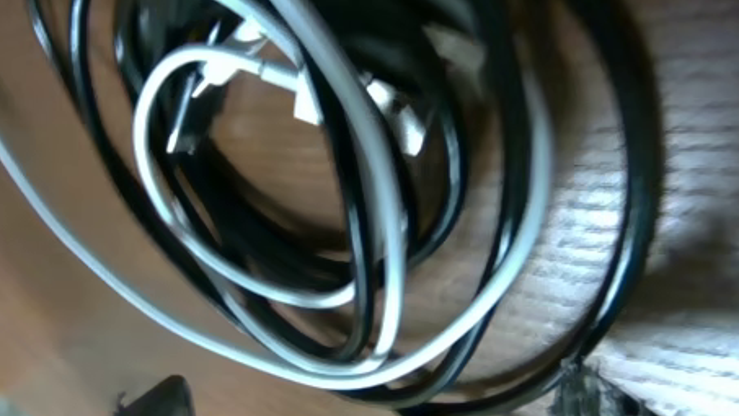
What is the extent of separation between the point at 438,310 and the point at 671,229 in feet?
0.178

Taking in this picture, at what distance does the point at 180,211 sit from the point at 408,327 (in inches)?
2.74

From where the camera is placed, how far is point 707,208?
0.080m

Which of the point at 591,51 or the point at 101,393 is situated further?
the point at 101,393

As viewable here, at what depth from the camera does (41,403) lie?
540mm

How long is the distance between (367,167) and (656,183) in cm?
4.5

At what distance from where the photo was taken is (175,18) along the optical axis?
3.80 inches

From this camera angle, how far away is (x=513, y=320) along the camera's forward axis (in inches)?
4.38

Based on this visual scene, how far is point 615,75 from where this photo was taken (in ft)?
0.253

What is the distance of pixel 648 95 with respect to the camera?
0.255ft

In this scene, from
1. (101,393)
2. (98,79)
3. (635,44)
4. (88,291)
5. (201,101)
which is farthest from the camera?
(101,393)

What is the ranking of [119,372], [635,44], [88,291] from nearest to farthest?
[635,44] → [88,291] → [119,372]

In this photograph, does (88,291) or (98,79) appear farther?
(88,291)

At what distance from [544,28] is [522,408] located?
8.4 centimetres

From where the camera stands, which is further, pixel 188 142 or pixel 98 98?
pixel 98 98

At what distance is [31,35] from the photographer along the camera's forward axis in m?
0.177

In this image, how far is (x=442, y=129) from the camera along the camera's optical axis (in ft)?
0.304

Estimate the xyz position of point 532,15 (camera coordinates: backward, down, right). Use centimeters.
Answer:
(-8.2, -2.9, 2.5)

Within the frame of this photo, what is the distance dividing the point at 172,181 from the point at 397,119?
0.072m

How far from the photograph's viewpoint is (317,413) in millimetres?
181

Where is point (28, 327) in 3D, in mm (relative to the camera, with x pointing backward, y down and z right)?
(-397, 92, -263)

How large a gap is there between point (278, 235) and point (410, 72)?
0.064 metres

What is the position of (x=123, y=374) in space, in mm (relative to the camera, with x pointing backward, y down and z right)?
(-306, 99, -146)
